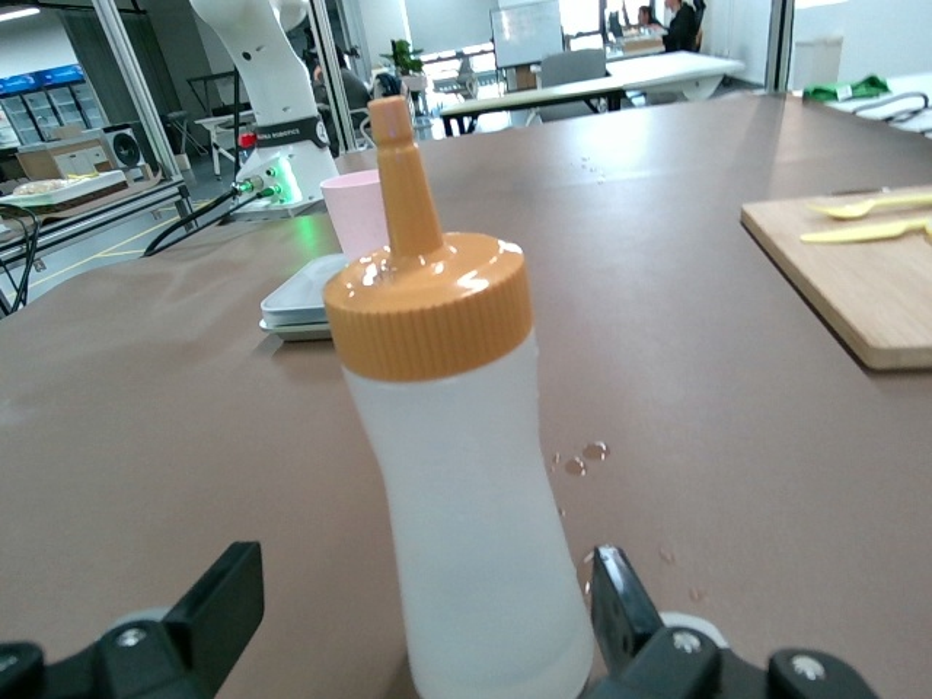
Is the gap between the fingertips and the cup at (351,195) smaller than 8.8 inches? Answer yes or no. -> no
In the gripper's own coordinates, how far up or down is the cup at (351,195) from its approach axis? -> up 6.1 inches
